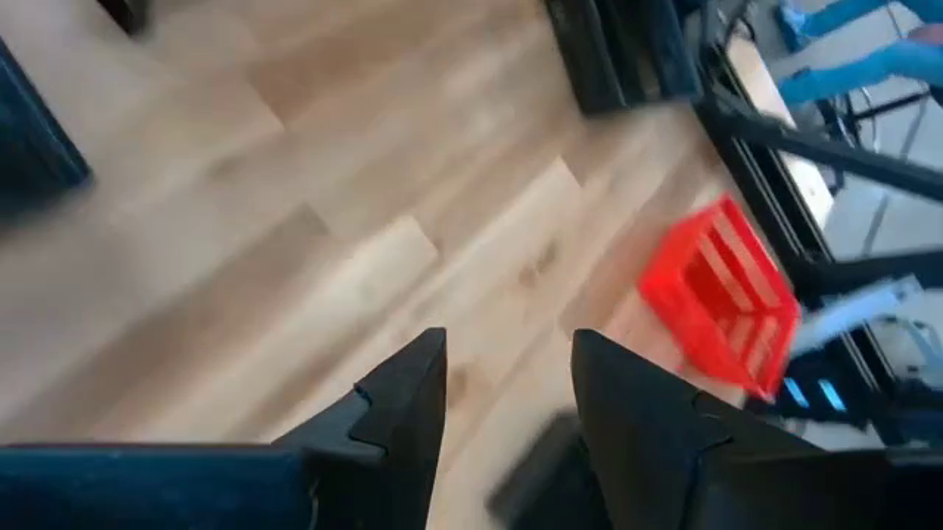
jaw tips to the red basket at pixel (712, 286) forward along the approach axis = 0.340 m.
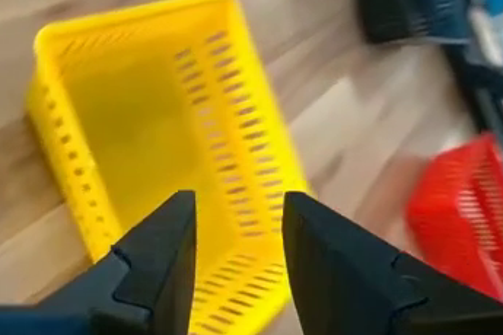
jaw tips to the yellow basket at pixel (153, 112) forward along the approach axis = 0.158 m.
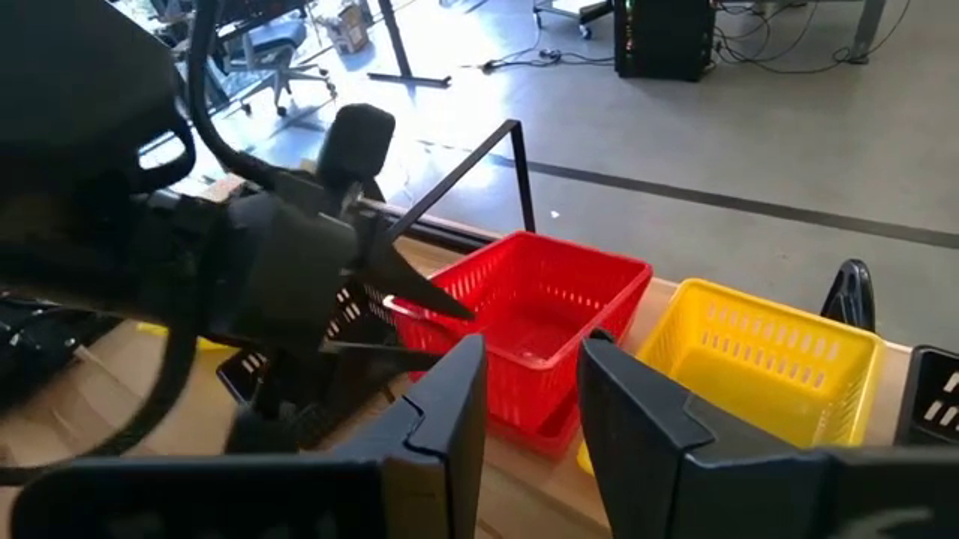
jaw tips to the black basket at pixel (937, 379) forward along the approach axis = 0.153 m.
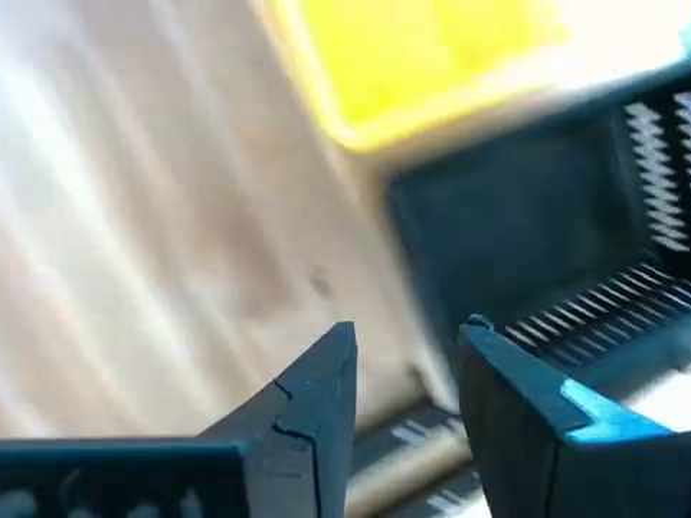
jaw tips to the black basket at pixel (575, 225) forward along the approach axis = 0.202 m.
